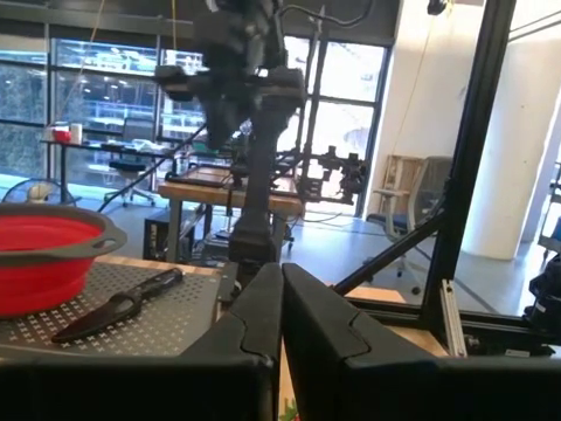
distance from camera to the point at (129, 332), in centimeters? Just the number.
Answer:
36
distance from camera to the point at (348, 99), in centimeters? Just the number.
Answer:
438
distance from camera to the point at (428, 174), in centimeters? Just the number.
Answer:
354
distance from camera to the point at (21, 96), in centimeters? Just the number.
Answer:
420
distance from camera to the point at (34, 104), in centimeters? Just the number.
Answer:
422
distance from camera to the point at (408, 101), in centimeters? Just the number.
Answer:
421
